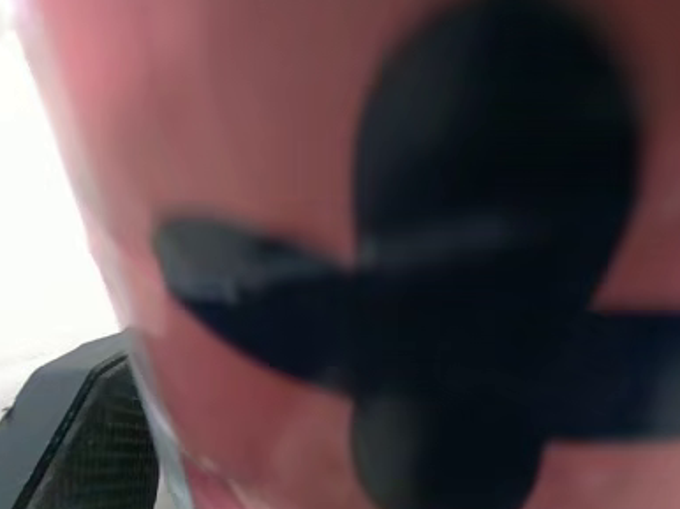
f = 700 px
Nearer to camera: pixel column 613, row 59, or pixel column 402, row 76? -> pixel column 613, row 59
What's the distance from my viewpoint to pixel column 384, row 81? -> 66 mm
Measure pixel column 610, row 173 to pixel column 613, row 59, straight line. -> 7 mm
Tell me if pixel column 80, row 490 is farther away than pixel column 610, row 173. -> yes
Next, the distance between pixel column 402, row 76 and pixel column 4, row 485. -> 51 mm
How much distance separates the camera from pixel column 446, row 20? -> 49 mm
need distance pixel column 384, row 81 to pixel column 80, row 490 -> 49 mm
